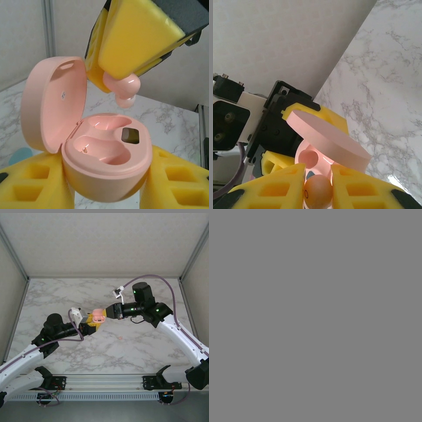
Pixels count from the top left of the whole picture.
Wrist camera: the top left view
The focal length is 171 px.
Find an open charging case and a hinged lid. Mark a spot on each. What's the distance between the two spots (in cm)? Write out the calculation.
Open charging case: at (106, 167), depth ≈ 6.6 cm
Hinged lid: at (54, 109), depth ≈ 8.3 cm
Offset across the image ≈ 3.4 cm
Depth offset = 8.3 - 6.6 = 1.7 cm
Straight-line distance = sqrt(offset across the image^2 + depth offset^2) = sqrt(3.4^2 + 1.7^2) = 3.8 cm
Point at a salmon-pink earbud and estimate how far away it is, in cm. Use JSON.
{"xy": [124, 87], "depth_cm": 8.9}
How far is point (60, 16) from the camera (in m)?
0.774
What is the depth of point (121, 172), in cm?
6.5
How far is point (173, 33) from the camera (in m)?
0.077
